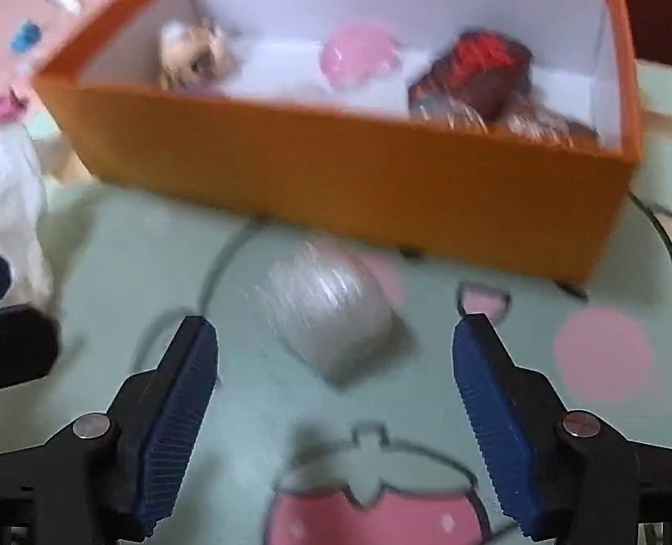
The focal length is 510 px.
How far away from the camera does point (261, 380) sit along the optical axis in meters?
0.17

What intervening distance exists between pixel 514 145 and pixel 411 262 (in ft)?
0.24

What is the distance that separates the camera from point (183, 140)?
17.7 centimetres

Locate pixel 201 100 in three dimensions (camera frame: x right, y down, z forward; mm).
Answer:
(-44, -55, 153)

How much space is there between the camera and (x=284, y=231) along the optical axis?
0.20m

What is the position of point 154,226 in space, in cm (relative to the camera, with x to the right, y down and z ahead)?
(-8.1, -1.9, 21.7)

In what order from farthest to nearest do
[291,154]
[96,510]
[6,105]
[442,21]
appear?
1. [6,105]
2. [442,21]
3. [291,154]
4. [96,510]

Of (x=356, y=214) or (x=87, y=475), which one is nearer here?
(x=87, y=475)

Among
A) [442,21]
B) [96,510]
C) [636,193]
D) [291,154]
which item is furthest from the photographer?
[442,21]

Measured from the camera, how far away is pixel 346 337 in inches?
5.98

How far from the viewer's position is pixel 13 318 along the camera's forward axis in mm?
101

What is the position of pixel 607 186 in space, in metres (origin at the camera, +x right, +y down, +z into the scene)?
(0.075, -0.021, 0.124)

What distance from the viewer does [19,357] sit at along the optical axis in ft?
0.34

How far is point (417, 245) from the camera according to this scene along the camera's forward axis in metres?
0.18

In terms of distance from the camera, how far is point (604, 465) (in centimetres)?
6.7

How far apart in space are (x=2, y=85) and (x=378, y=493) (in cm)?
68.2

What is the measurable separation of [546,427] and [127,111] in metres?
0.17

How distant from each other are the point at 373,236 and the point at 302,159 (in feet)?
0.14

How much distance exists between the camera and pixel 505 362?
96mm

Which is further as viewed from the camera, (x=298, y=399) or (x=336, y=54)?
(x=336, y=54)

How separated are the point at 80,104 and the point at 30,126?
141 mm

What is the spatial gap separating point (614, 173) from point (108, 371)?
0.18m

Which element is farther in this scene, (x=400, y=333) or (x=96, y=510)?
(x=400, y=333)
